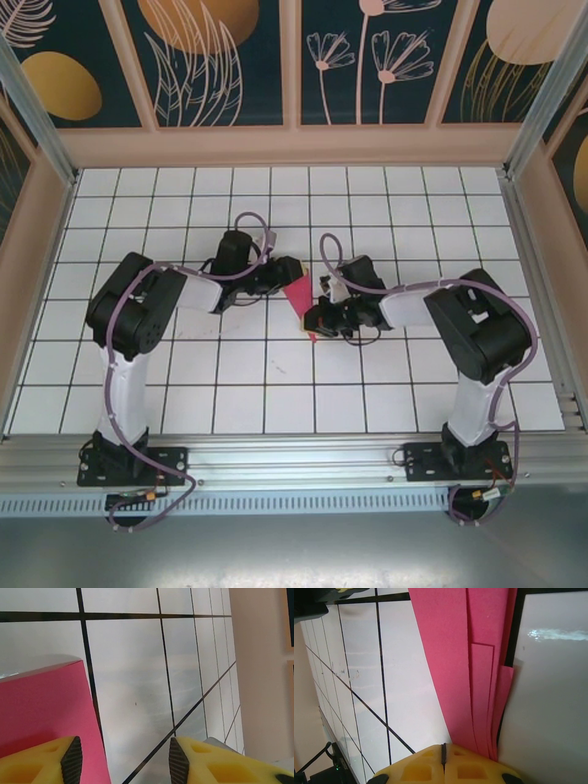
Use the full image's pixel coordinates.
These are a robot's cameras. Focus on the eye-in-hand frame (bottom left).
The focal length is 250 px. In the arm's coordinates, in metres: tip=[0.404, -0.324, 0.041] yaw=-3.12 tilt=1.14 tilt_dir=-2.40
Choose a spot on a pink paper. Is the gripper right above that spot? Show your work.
Pink paper: pixel (5, 719)
Spot straight below the gripper: (67, 741)
Error right in the image: about -0.031 m
Error up in the image: about 0.011 m
Image right, in the arm's axes = (cos(yaw), sin(yaw)) = (cos(-3.12), sin(-3.12)) = (-1.000, -0.022)
Image up, in the arm's axes = (-sin(yaw), cos(yaw)) = (0.022, -1.000)
Move = error right * image right + error up * image up = -0.031 * (-1.000, -0.022) + 0.011 * (0.022, -1.000) = (0.031, -0.010) m
Target = tip + move = (0.404, -0.324) + (0.031, -0.010) = (0.435, -0.334) m
Length of the move = sqrt(0.031^2 + (-0.010)^2) = 0.033 m
Lined up (within 0.02 m)? 0.033 >= 0.02, so no
